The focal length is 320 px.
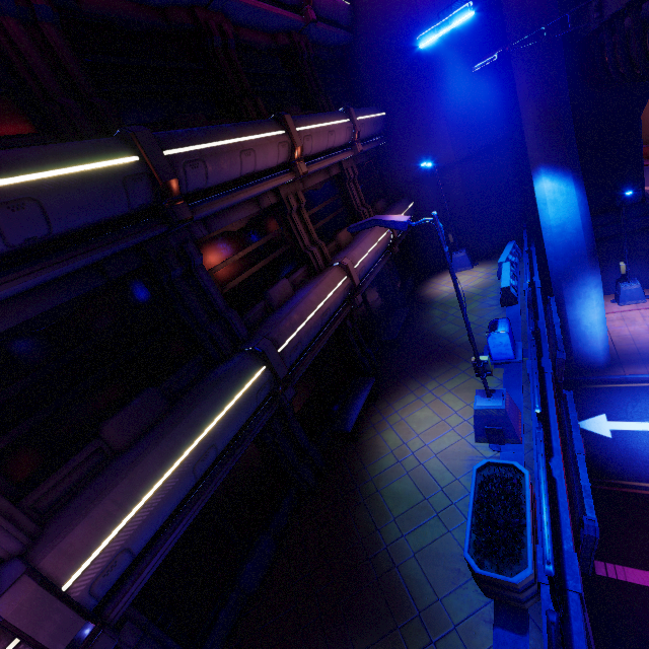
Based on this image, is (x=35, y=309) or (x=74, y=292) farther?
(x=74, y=292)

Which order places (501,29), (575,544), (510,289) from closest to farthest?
(575,544)
(510,289)
(501,29)

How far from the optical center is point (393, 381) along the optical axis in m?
12.0

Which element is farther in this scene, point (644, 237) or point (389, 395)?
point (644, 237)

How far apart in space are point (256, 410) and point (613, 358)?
613 inches

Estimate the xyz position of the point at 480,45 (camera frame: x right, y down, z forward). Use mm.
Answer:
(7229, -12975, 15070)

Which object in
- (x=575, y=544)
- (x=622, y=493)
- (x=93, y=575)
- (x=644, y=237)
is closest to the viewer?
(x=93, y=575)

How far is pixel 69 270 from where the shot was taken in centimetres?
521

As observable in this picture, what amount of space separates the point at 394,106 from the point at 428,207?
17.4ft

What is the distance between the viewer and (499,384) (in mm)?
9719

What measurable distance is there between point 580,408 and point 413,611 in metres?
11.3

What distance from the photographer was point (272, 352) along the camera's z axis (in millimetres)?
7547

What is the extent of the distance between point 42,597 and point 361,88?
20616 millimetres

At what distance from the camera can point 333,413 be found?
1098 centimetres

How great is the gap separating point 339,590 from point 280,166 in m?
10.8

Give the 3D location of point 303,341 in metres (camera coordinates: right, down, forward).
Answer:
(-0.56, 0.45, 8.72)

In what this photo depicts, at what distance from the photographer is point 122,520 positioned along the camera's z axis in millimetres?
4750

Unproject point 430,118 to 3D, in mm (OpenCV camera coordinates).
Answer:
(5230, -10185, 16016)

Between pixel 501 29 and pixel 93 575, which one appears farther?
pixel 501 29

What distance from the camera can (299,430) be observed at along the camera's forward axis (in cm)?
931

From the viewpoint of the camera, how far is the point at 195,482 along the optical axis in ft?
19.3

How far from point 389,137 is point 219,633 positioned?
20.2 meters

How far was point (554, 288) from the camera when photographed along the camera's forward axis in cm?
1316
